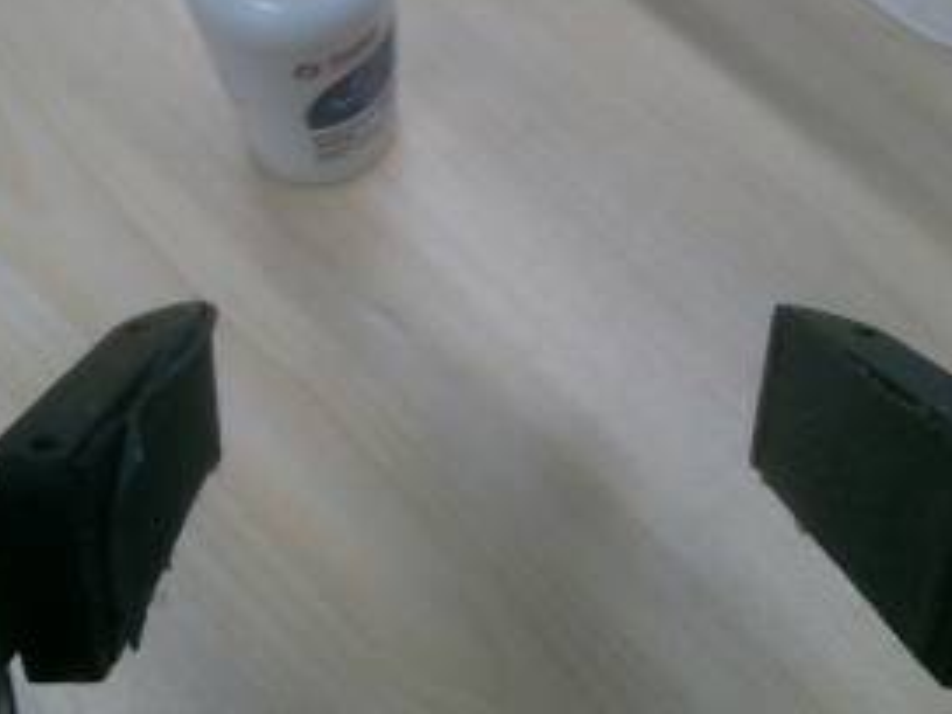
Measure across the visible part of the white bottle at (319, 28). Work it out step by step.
Real span: about 2.7 cm
Endpoints: (201, 28), (393, 28)
Span in pixels = 393 - 201 = 192 px
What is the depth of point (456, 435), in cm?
13.7
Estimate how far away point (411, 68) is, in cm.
15.6
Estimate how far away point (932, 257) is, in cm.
14.8
